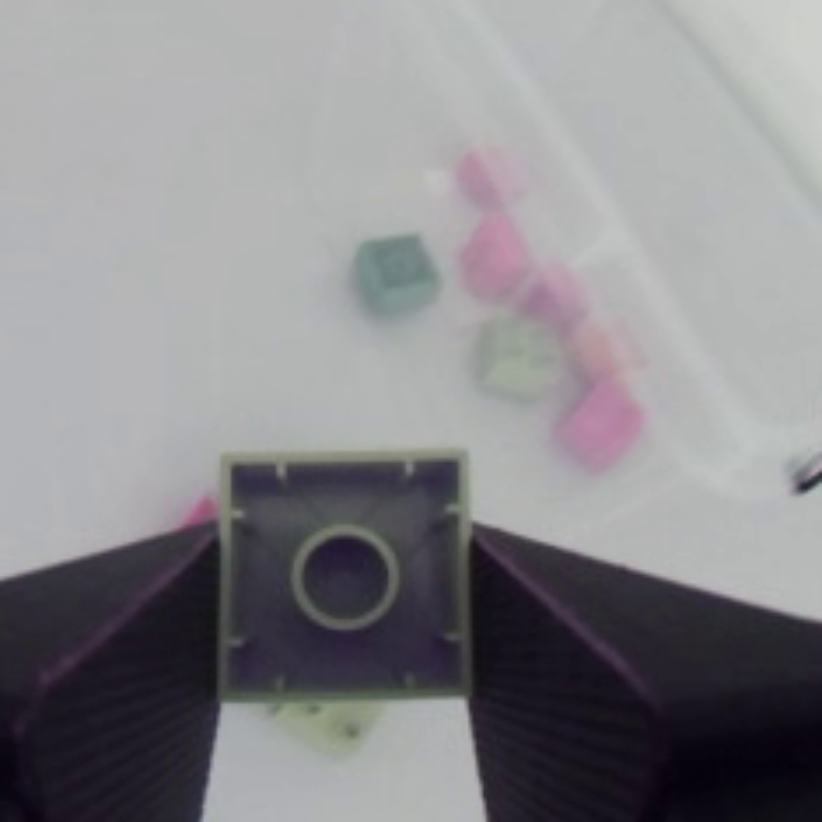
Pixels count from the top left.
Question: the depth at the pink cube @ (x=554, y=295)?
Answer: 22.8 centimeters

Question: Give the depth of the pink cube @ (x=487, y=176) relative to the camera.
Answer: 24.7 centimeters

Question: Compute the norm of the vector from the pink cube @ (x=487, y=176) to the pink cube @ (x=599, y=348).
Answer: 6.9 centimeters

